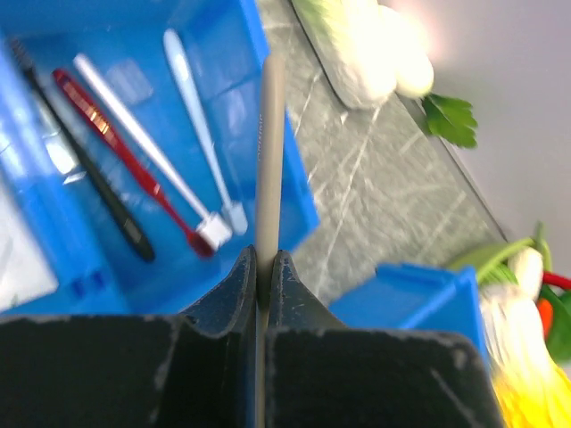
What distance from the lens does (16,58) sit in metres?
0.236

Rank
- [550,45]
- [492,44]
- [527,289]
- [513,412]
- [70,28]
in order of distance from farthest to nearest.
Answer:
[527,289], [513,412], [492,44], [550,45], [70,28]

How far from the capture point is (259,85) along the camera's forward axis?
23.9 cm

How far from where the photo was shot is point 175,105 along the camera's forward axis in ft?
0.994

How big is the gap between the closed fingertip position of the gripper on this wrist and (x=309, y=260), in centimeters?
25.5

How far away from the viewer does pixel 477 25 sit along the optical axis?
0.377 meters

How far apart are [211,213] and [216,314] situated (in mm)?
250

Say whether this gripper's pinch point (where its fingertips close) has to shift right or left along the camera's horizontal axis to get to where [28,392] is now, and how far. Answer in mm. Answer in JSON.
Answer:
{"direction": "left", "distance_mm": 16}

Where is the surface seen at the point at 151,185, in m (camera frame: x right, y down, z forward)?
(-0.110, -0.026, 0.288)

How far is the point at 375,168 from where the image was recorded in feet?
1.487

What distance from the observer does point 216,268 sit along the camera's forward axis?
0.981 ft

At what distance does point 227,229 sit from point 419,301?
0.207 meters

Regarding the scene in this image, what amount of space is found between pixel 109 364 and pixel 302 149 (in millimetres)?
368

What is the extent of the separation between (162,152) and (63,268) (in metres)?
0.152

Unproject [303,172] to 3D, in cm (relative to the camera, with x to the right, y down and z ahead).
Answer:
(1.4, -3.1, 25.1)

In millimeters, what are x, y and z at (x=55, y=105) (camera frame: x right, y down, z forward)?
(-167, -81, 253)

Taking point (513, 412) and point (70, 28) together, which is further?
point (513, 412)

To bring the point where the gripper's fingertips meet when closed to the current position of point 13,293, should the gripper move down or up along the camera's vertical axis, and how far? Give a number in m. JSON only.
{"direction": "down", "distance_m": 0.036}

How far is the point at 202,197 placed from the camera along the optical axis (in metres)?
0.320

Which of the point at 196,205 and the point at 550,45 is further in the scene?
the point at 550,45

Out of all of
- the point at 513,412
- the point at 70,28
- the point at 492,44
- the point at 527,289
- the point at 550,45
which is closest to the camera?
the point at 70,28

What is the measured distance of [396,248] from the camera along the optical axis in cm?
48.6

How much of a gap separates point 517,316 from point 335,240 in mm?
225

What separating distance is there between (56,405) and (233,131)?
27.6 centimetres

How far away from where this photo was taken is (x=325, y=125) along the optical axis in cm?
40.3

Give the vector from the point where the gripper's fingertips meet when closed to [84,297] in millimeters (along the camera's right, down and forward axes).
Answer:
(-96, 24, 27)

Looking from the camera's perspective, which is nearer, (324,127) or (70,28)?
(70,28)
